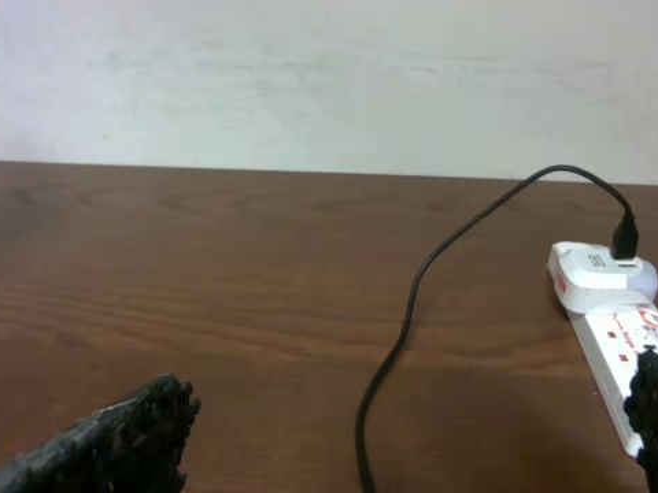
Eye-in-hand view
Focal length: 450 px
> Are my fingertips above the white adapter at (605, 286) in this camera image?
No.
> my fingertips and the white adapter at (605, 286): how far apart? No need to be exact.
Distance from the claw tips to the white adapter at (605, 286) is estimated at 274 millimetres.
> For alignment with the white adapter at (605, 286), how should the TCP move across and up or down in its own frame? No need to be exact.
To line the gripper up with the white adapter at (605, 286) in its own frame, it should move 151 millimetres right and 90 millimetres down.
